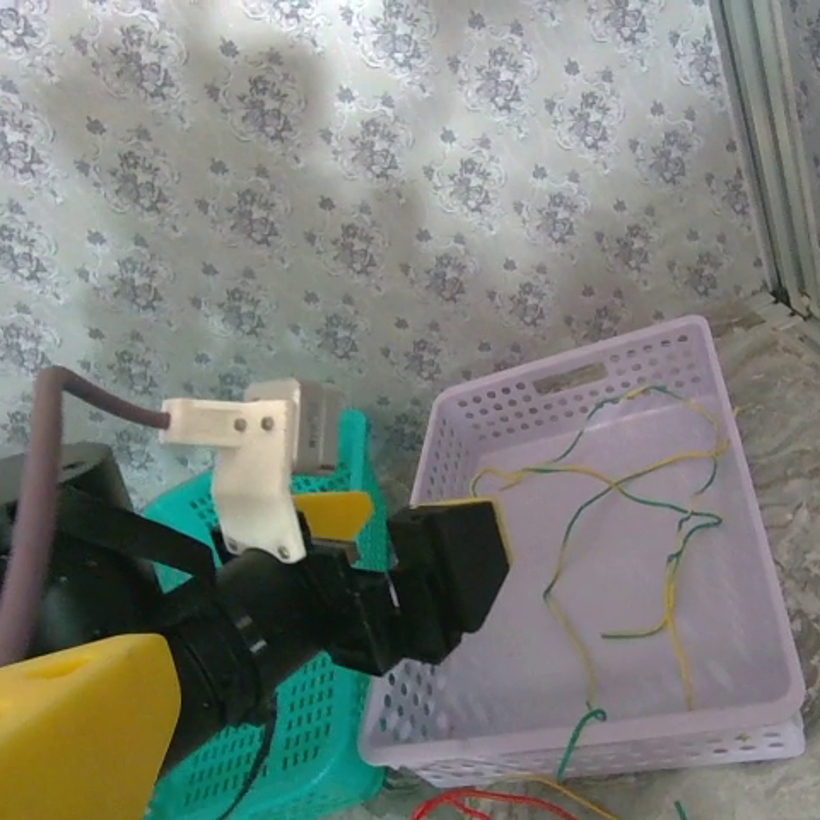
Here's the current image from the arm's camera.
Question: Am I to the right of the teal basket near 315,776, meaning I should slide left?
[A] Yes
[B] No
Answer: A

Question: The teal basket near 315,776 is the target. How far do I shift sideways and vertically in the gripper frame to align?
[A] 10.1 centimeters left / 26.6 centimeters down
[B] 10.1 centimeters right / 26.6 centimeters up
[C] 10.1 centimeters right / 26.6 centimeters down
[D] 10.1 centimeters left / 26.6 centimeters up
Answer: A

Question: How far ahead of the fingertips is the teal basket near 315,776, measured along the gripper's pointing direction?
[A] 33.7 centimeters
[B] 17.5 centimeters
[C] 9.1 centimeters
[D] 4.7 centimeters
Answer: B

